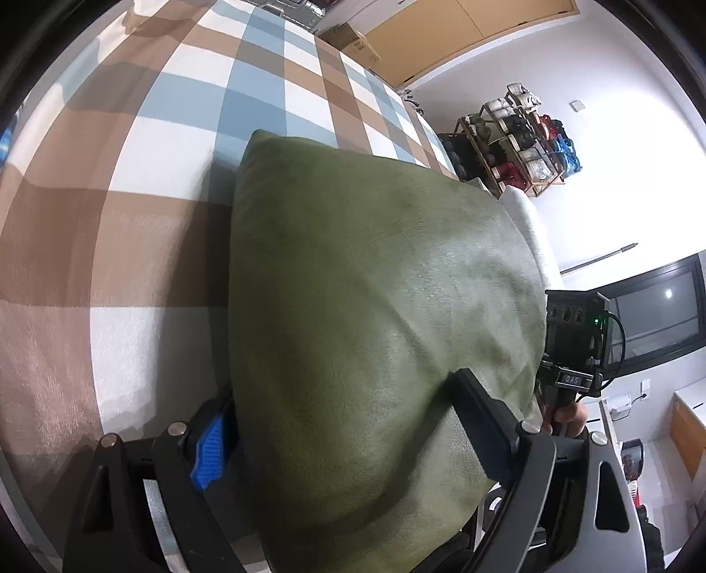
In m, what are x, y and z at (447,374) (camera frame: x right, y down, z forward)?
(0.040, 0.031, 0.107)

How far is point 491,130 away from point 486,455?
1704 millimetres

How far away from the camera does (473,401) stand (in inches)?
3.54

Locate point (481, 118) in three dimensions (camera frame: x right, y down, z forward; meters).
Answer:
(0.749, -1.069, 1.196)

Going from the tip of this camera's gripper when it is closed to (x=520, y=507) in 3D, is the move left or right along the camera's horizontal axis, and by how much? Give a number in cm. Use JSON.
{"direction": "right", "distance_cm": 3.7}

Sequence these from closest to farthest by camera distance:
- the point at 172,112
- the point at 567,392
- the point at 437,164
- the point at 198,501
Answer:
the point at 198,501, the point at 172,112, the point at 567,392, the point at 437,164

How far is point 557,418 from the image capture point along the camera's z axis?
22.7 centimetres

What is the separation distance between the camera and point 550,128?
925 mm

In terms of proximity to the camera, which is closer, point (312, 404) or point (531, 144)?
point (312, 404)

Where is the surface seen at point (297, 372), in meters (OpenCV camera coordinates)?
(-0.017, 0.021, 0.079)

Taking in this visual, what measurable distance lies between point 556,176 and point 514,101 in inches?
19.89

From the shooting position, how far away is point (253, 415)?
3.12 inches

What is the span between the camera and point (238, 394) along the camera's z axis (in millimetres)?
83

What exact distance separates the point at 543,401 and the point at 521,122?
4.777 feet

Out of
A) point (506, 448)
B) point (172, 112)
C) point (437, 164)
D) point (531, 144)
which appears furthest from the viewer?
point (531, 144)

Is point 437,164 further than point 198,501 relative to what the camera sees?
Yes

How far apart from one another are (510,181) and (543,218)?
1.063 feet

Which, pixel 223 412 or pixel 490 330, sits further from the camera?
pixel 490 330

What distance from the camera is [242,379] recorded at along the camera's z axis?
0.083 m

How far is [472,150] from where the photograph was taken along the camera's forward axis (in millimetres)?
1318

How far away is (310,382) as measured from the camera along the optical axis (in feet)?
0.258

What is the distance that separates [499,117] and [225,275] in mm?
1606

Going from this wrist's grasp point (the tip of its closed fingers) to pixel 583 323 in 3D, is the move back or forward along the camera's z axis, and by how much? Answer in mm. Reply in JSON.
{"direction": "forward", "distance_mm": 101}

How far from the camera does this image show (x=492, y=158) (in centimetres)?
118.4

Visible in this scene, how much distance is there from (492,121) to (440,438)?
5.541 ft

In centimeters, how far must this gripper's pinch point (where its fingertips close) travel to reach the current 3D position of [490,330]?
7.6

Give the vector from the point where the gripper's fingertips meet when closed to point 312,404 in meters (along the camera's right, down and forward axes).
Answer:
(-0.012, -0.004, -0.053)
